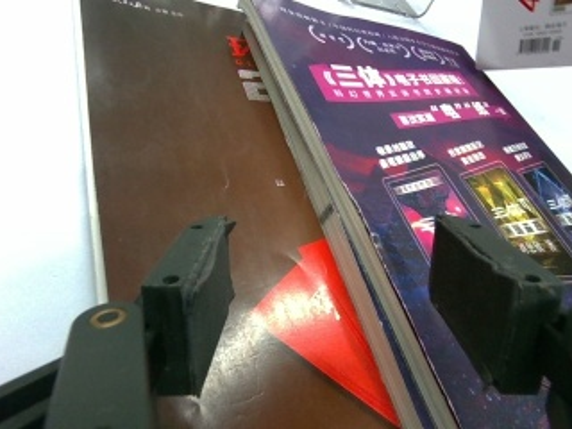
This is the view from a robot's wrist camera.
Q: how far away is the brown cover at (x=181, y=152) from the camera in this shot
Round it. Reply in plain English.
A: I'd say 14 cm.
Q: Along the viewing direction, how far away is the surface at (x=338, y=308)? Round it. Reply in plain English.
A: 13 cm.
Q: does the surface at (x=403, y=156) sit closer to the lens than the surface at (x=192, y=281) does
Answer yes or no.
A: no
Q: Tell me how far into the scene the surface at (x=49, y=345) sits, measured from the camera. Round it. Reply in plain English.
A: It's about 9 cm away.
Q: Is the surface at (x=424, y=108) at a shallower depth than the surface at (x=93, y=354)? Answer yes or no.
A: no
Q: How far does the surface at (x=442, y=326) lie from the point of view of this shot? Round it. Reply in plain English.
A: 12 cm, roughly.
